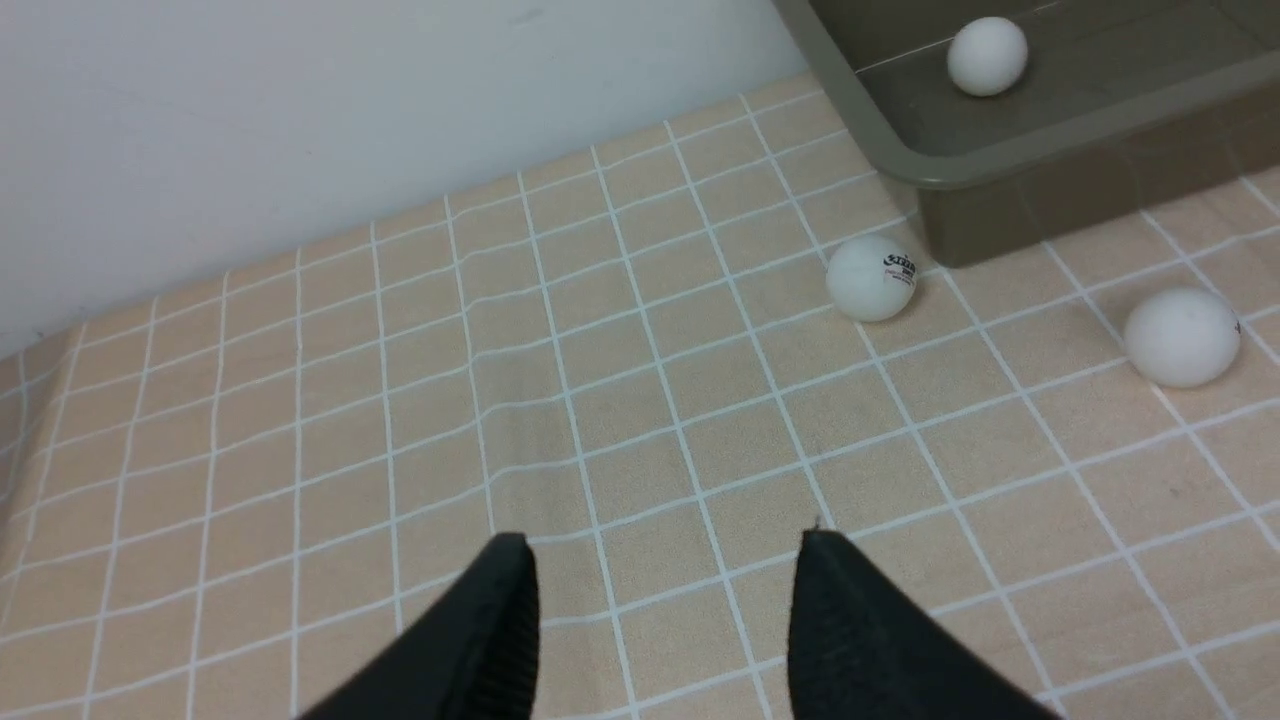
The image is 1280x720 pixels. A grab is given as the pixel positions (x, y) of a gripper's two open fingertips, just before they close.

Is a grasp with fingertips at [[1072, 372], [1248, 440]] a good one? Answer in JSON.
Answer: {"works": false, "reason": "slips"}

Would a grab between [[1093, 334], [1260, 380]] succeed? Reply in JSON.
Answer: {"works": true}

